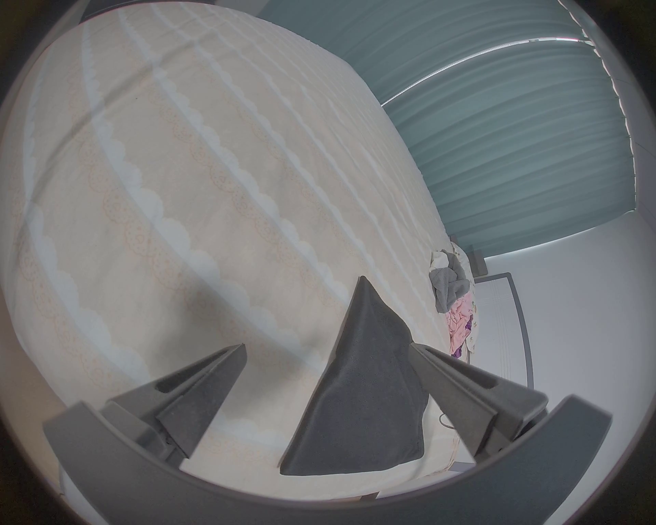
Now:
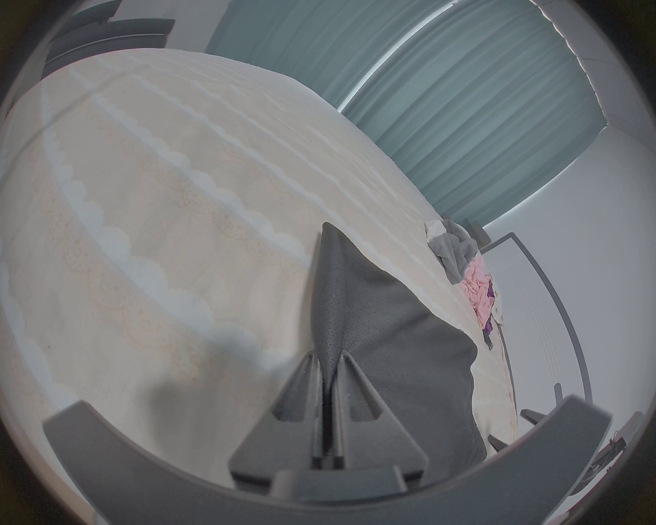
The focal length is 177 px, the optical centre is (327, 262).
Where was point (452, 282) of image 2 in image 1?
[438, 311]
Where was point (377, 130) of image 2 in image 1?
[414, 137]
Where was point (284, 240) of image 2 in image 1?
[338, 287]
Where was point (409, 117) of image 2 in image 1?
[449, 134]
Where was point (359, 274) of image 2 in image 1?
[377, 314]
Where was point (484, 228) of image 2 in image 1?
[485, 259]
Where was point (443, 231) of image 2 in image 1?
[445, 265]
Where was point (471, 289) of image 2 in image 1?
[453, 318]
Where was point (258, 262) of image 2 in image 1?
[324, 306]
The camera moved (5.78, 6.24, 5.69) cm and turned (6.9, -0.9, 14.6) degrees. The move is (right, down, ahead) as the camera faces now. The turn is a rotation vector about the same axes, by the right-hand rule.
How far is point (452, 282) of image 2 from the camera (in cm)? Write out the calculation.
Match in image 1: (438, 311)
Lens distortion: too large to triangulate
Depth by eye ≈ 41.0 cm
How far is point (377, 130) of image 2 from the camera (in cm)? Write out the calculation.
Match in image 1: (414, 137)
Lens distortion: too large to triangulate
Depth by eye ≈ 117.2 cm
